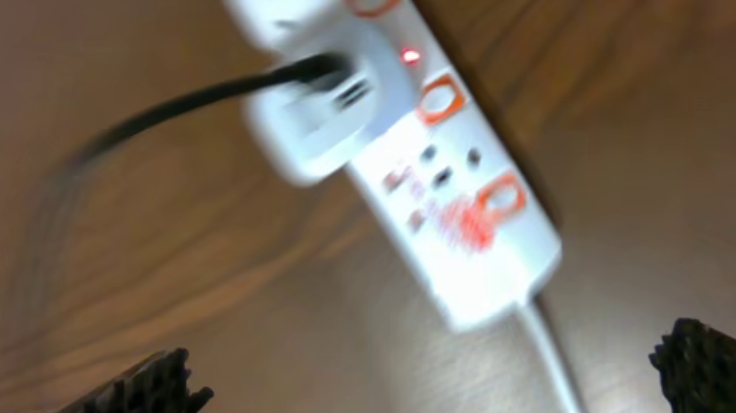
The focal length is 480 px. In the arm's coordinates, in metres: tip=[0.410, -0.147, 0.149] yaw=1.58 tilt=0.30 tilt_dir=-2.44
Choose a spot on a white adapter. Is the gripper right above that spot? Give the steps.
White adapter: pixel (400, 90)
Where the gripper would land: (465, 221)
Offset right in the picture ≈ -0.024 m
Offset up in the picture ≈ 0.059 m
Picture right, in the arm's axes = (cos(yaw), sin(yaw)) = (cos(1.58), sin(1.58)) = (-0.009, 1.000)
Picture up, in the arm's axes = (-sin(yaw), cos(yaw)) = (-1.000, -0.009)
Move = offset right × picture right + offset up × picture up = -0.024 × (-0.009, 1.000) + 0.059 × (-1.000, -0.009) = (-0.059, -0.025) m
New position = tip + move = (0.410, -0.147) + (-0.059, -0.025) = (0.351, -0.172) m
Distance to move = √((-0.059)² + (-0.025)²) = 0.064 m
Lined up (within 0.02 m)? 0.064 ≥ 0.02, so no
